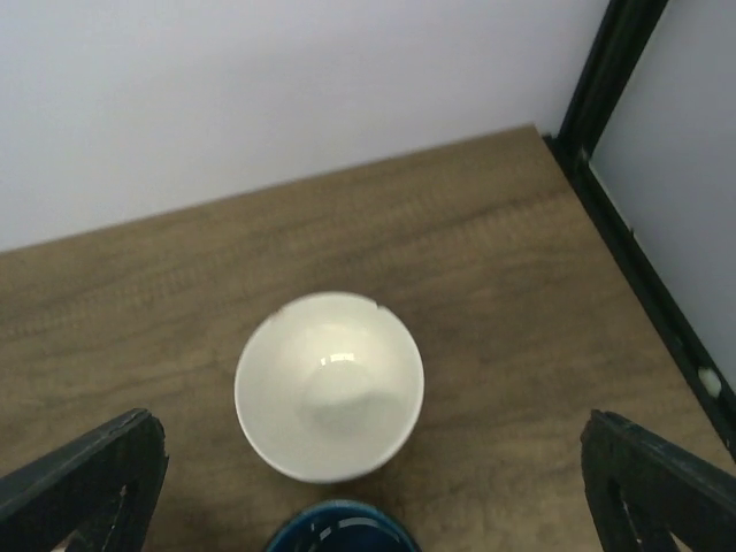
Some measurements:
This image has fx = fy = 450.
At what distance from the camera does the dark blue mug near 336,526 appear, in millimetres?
246 mm.
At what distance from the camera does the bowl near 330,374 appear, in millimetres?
332 mm.
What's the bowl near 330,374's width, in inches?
4.6 in.
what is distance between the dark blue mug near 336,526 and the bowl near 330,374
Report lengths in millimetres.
108 mm.
